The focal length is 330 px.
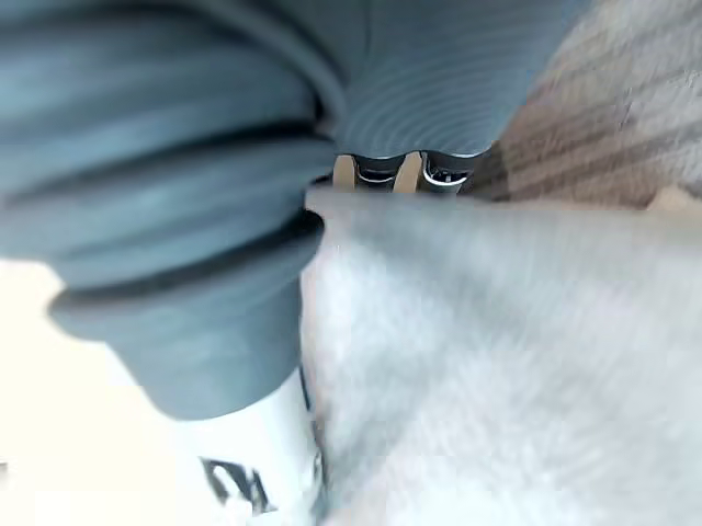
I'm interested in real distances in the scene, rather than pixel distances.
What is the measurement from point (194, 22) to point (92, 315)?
0.075 meters

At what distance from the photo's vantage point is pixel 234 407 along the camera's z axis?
9.0cm

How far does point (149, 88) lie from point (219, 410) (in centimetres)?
7.6

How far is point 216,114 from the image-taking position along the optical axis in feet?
0.158

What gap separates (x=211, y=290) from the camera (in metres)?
0.063

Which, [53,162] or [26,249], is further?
[26,249]

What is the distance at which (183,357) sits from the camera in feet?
0.260

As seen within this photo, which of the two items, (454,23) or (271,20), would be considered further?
(454,23)

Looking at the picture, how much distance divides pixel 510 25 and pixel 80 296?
0.139 m

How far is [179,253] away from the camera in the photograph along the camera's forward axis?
0.186ft

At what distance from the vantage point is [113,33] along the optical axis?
0.131 feet

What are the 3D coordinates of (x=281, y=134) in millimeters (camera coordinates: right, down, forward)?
(-10, -23, 54)

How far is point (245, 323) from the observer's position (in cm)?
7.8

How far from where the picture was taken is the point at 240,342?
0.081 m

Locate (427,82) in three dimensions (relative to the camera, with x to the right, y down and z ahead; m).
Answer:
(0.024, -0.056, 0.095)

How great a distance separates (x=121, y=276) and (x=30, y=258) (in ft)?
0.092
